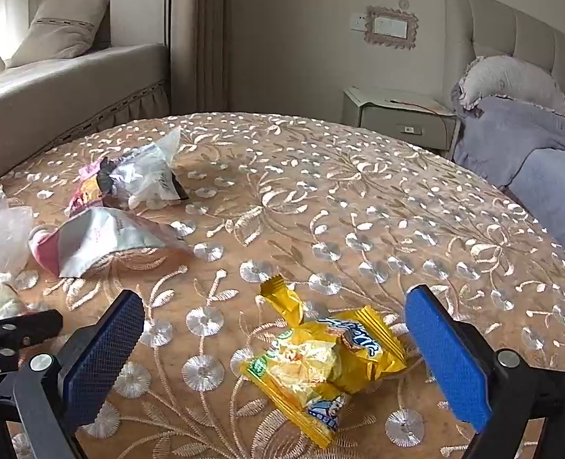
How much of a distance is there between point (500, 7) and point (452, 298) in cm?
175.5

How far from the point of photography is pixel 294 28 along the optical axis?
1.298m

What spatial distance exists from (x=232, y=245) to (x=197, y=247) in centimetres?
2.9

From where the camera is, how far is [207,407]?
0.510 ft

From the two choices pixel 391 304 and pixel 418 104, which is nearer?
pixel 391 304

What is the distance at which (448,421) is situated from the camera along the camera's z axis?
0.148 m

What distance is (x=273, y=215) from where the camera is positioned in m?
0.312

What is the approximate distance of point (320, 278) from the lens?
0.800ft

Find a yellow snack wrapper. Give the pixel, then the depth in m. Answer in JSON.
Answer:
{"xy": [323, 364], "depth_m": 0.145}

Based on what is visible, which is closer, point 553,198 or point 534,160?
point 553,198

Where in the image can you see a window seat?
(11, 105)

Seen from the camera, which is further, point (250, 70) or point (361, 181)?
point (250, 70)

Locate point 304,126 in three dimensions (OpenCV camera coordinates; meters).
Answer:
(0.038, -0.177, 0.544)

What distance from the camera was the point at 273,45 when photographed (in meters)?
1.343

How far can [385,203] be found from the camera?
1.131 ft

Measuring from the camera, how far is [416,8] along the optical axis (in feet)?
3.951

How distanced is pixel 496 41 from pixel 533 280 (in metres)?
1.562

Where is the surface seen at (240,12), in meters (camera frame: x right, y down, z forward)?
(-0.189, -0.989, 1.244)

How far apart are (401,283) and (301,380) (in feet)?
0.440
